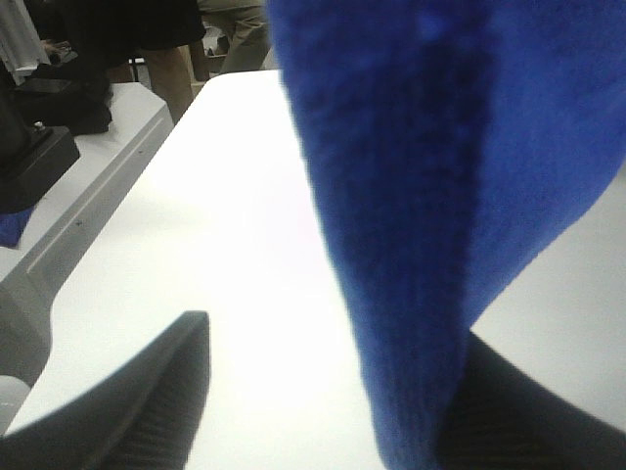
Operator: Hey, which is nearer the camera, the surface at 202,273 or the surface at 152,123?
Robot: The surface at 202,273.
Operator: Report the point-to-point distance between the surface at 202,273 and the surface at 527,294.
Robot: 19.0 cm.
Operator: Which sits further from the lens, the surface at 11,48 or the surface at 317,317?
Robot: The surface at 11,48.
